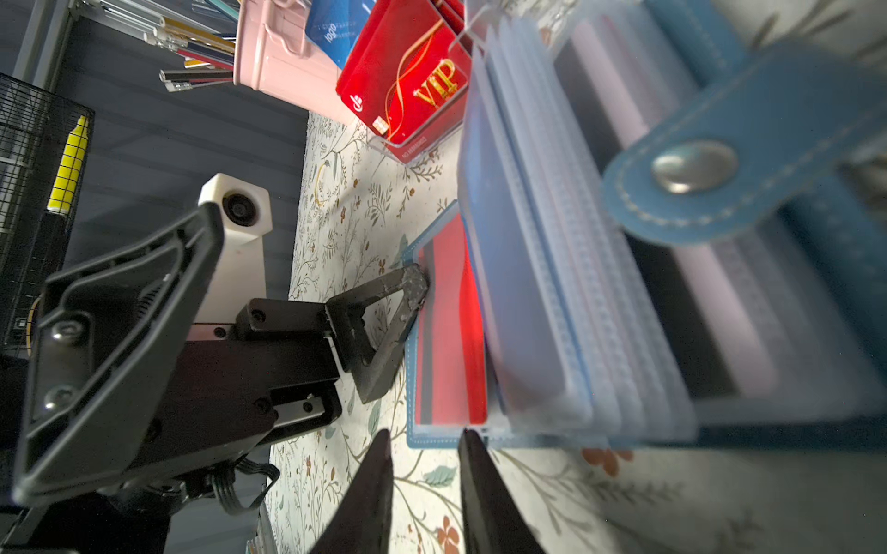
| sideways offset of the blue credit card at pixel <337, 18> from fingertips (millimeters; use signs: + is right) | -46 |
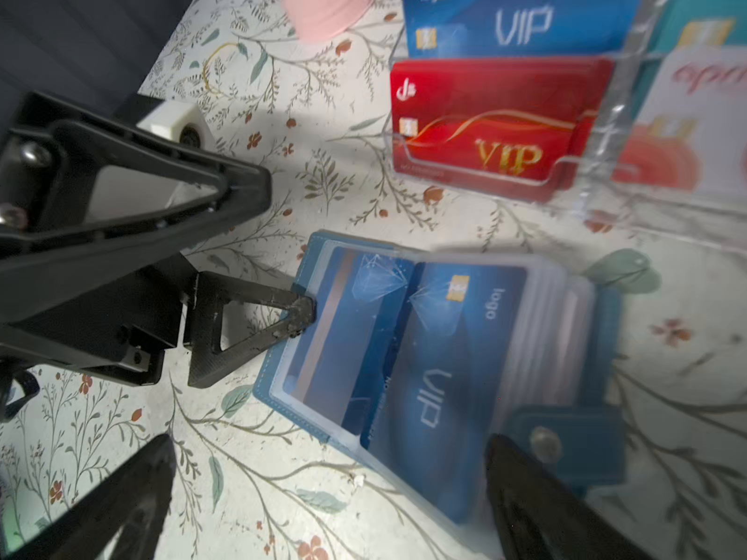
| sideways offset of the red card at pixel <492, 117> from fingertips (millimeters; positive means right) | 76 |
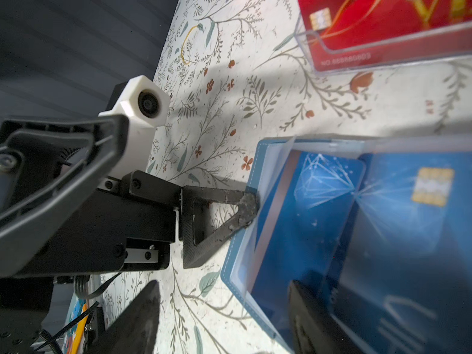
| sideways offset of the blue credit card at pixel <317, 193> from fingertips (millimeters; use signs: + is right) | 45 |
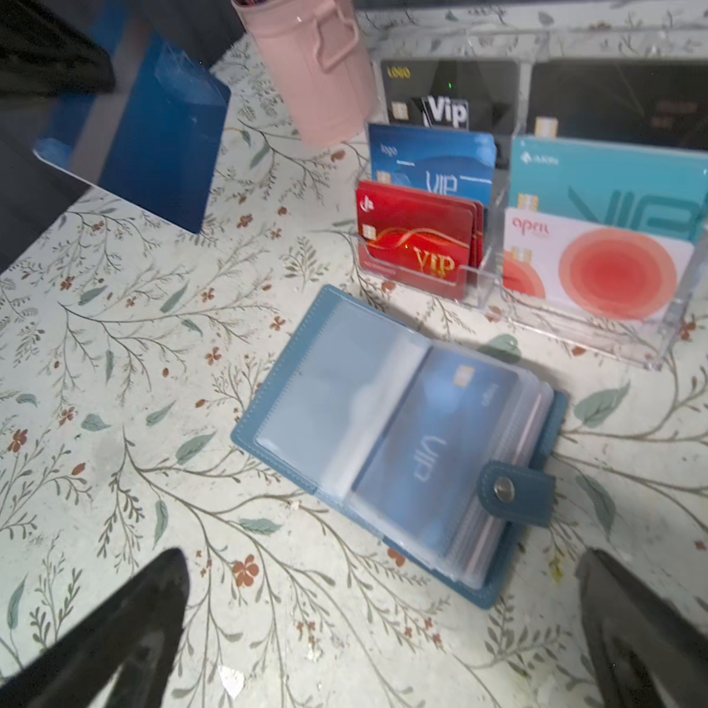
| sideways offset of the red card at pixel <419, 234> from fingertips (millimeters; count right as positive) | 25 |
